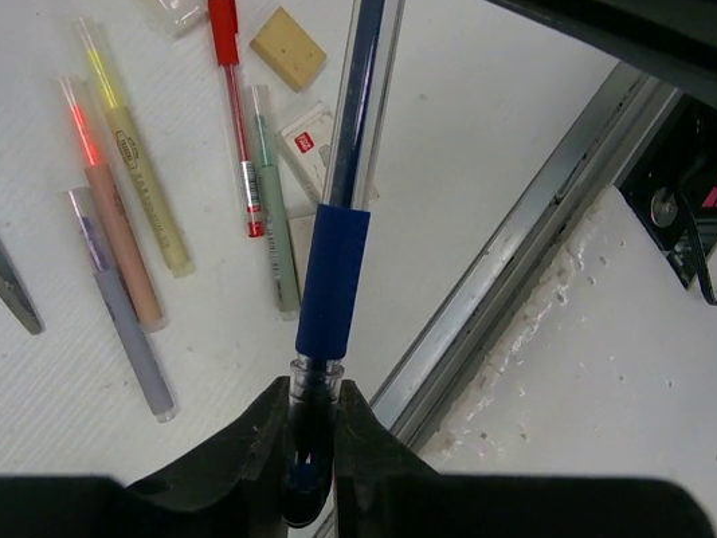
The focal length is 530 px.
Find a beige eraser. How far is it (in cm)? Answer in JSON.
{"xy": [281, 43], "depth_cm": 25.2}
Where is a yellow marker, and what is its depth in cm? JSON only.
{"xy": [105, 81], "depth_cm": 23.0}
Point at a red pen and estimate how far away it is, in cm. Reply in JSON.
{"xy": [227, 23], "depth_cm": 24.4}
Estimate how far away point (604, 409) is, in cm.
40.5
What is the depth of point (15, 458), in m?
0.246
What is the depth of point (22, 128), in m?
0.226
